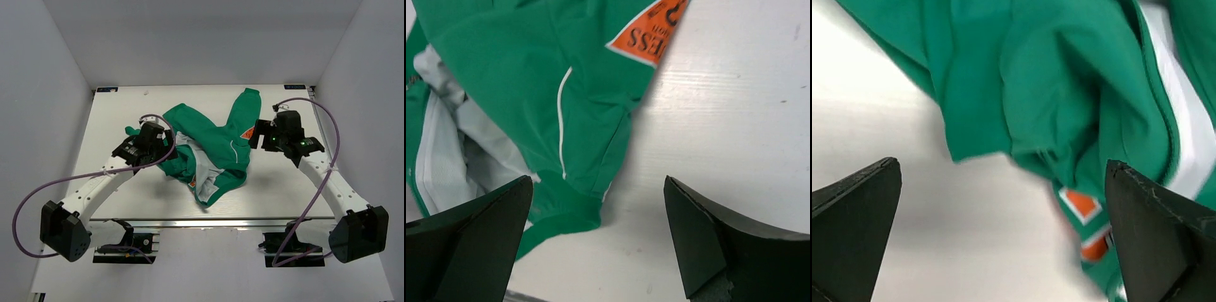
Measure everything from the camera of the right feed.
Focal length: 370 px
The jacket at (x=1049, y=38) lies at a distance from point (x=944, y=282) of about 22 cm.
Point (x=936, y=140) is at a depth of 28 cm.
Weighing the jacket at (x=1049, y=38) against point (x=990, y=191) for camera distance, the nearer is the jacket at (x=1049, y=38).
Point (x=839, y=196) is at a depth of 10 cm.
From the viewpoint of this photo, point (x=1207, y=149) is 23 cm away.
